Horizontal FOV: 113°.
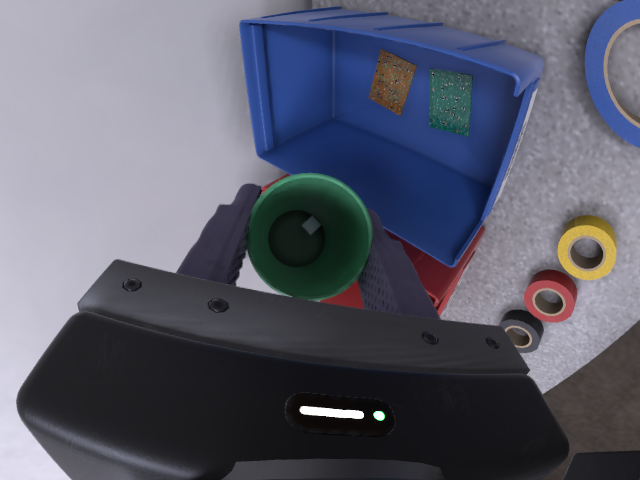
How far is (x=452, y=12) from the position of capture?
22.0cm

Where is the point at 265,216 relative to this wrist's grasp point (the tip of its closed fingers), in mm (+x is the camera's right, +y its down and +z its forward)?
(-22, 1, -11)

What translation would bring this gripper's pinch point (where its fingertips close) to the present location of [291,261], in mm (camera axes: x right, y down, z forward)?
(-12, 29, 39)

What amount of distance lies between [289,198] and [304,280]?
47 millimetres

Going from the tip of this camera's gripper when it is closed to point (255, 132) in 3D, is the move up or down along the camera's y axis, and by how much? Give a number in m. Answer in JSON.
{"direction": "up", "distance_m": 0.098}

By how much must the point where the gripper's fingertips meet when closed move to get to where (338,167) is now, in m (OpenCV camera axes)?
(0.026, -0.058, 0.134)

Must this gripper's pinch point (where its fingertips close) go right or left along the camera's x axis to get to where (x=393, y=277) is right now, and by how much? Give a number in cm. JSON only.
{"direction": "right", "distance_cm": 3.5}

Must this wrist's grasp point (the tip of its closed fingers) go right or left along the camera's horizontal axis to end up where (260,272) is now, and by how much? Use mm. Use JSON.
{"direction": "left", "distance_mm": 18}

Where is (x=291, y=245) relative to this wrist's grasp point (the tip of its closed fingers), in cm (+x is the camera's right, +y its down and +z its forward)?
(-1.2, 1.8, 3.9)

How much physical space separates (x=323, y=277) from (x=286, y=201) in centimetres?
4.9

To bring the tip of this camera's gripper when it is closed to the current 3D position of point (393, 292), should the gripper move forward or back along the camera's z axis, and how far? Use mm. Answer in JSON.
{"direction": "back", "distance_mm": 74}

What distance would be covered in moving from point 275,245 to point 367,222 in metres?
0.09

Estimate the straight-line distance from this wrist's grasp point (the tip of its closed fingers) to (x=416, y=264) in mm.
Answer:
146

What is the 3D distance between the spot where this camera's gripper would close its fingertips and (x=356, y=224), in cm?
3.6

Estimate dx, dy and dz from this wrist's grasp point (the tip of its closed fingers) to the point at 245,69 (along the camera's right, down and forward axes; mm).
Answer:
(-62, -146, 85)

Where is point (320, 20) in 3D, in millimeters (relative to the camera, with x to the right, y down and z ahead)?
(0, -166, 207)

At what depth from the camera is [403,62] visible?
0.925ft

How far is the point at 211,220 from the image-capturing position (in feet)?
0.41

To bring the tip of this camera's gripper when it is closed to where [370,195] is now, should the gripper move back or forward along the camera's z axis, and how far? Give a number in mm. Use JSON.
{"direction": "forward", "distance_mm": 103}

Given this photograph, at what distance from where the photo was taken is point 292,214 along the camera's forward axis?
22.4 centimetres
